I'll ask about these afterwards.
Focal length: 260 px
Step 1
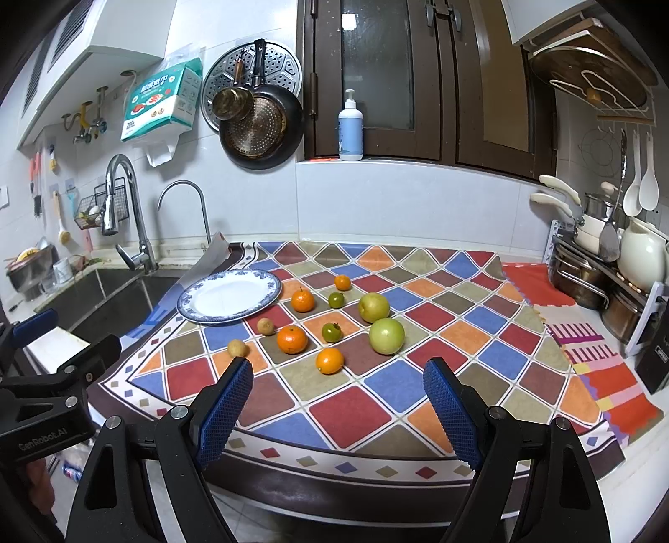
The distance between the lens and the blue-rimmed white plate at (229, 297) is 19.2 in.
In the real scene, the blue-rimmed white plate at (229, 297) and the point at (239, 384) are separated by 17.0 in, point to point.
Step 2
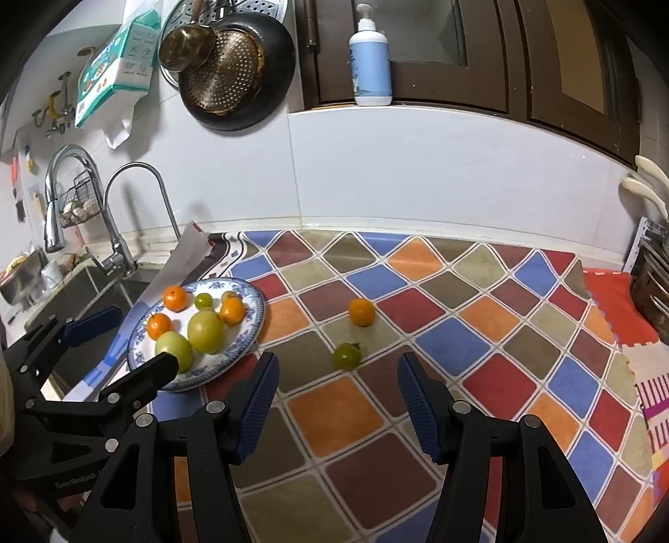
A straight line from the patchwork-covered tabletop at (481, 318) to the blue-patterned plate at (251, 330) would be 11.4 in long.
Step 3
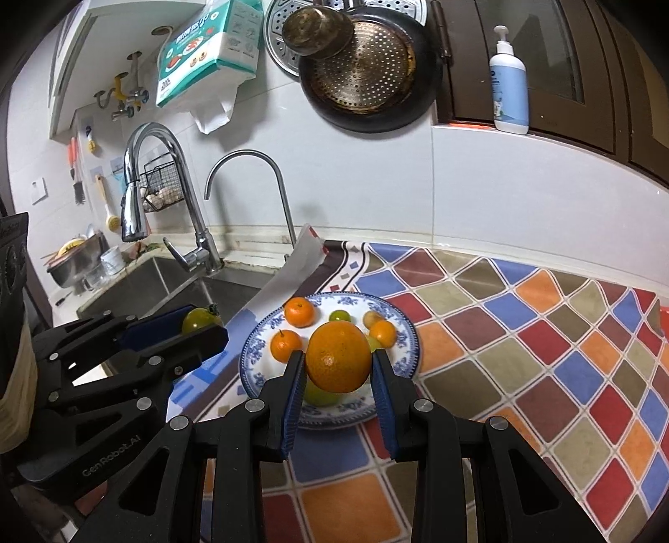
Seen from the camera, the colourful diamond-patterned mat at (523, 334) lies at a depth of 11.0 in.
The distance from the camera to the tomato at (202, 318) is 5.4 in.
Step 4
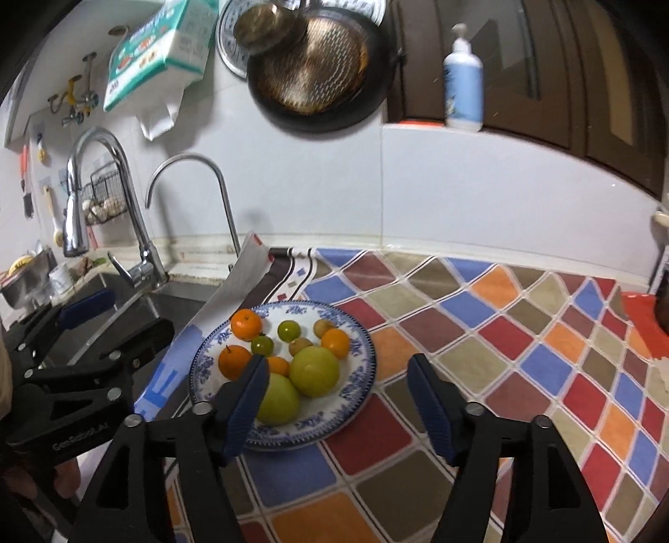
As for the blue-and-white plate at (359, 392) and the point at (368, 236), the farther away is the point at (368, 236).
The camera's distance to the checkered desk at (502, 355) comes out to 10.5 in.
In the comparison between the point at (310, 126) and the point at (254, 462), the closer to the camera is the point at (254, 462).
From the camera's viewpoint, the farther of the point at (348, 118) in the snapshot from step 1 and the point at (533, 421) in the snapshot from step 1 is the point at (348, 118) in the snapshot from step 1.
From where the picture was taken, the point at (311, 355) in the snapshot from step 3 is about 4.5 in away.
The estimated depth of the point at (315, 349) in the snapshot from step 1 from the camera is 14.1 in.
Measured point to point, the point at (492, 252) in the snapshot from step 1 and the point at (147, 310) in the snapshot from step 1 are 34.5 in apart.
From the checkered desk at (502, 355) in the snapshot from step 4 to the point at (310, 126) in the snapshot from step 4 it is 16.2 in.
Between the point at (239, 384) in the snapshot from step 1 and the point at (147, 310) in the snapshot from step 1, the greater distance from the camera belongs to the point at (147, 310) in the snapshot from step 1.
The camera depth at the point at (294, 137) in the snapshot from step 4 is 14.2 in.
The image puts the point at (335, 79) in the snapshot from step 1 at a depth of 20.3 in.
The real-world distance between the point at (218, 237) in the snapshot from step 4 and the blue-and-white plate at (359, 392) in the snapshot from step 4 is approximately 17.4 in.
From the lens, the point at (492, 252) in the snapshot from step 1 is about 23.4 in away.
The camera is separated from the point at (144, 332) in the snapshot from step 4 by 4.2 in.
